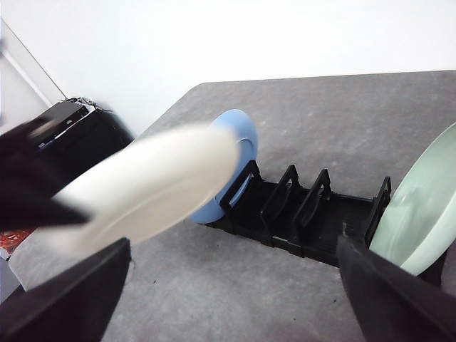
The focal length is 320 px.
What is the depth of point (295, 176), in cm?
51.7
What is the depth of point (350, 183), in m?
0.527
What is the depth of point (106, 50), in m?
1.309
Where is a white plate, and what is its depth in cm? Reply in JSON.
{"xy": [149, 185], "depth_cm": 29.8}
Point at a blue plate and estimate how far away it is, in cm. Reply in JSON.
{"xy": [235, 119], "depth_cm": 48.3}
